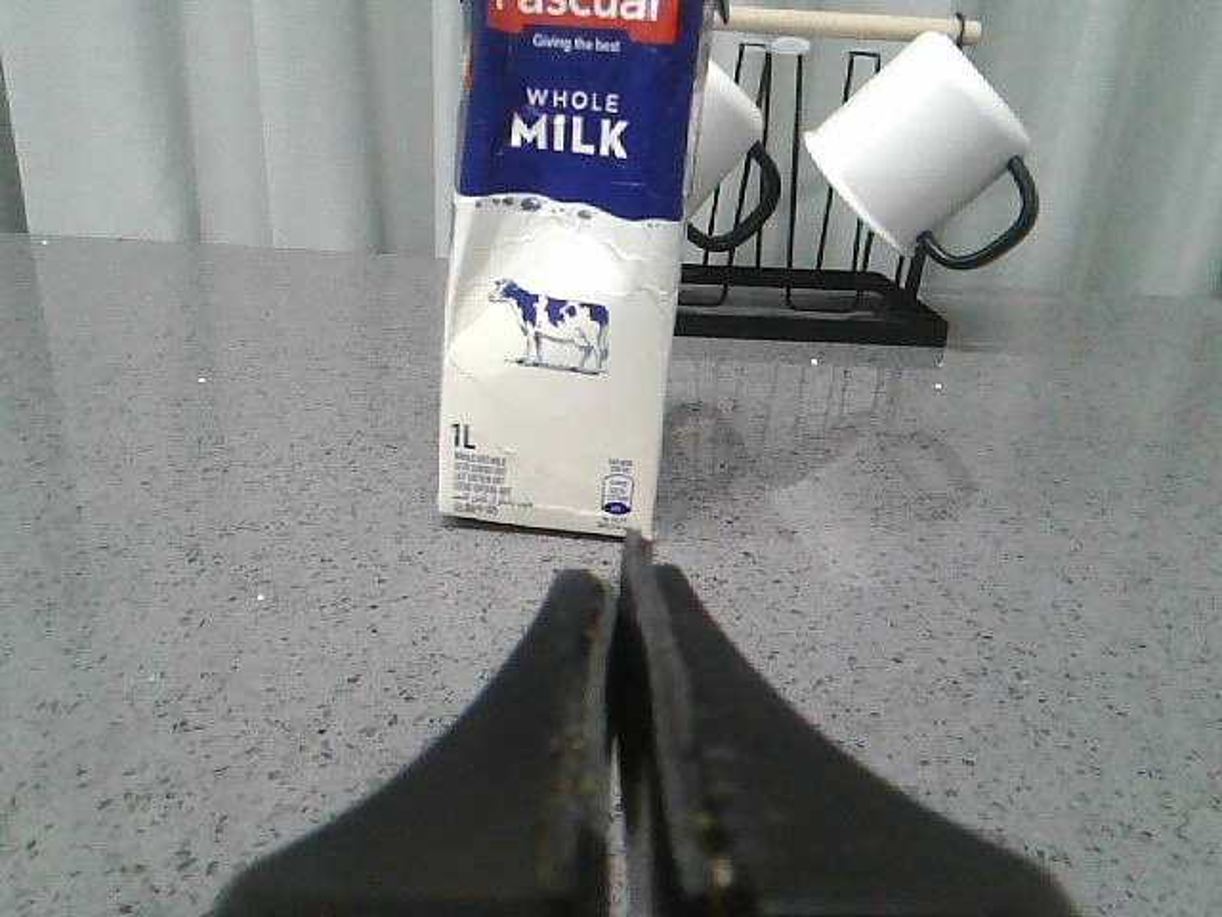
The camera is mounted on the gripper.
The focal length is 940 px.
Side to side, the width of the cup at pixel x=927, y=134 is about 5 inches.
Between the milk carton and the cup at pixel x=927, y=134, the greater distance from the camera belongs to the cup.
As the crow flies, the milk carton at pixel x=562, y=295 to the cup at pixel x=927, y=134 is 11 inches.
